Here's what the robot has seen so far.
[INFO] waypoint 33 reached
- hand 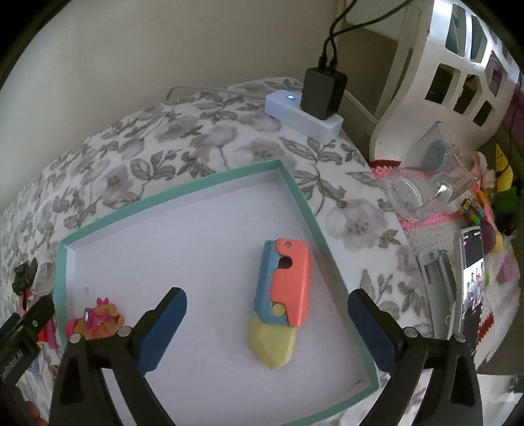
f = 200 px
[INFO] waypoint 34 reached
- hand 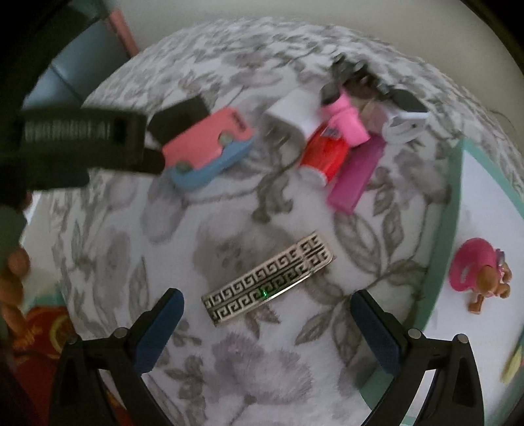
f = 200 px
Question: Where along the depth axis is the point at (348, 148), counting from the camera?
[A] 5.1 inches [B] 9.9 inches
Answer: [A]

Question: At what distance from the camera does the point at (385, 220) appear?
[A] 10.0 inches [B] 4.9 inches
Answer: [B]

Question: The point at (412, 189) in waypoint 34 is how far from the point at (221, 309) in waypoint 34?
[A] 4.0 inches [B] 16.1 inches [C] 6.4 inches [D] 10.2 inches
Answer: [C]

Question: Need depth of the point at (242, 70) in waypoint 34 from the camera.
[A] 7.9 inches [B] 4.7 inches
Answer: [A]

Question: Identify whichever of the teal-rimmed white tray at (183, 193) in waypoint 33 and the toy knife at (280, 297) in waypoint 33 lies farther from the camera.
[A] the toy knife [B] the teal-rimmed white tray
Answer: [B]

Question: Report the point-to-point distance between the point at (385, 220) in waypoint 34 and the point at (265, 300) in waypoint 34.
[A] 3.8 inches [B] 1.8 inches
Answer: [A]

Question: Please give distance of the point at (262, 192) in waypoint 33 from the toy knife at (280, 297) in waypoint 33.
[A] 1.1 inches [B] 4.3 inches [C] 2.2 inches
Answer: [B]

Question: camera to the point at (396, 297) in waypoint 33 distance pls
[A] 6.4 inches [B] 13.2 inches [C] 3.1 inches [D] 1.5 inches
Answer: [A]

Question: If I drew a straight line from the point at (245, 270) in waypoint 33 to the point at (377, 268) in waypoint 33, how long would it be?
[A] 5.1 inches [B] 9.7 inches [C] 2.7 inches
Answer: [A]

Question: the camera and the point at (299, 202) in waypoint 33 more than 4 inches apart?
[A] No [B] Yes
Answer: [B]

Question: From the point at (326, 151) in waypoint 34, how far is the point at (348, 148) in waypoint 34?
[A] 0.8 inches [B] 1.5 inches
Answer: [A]

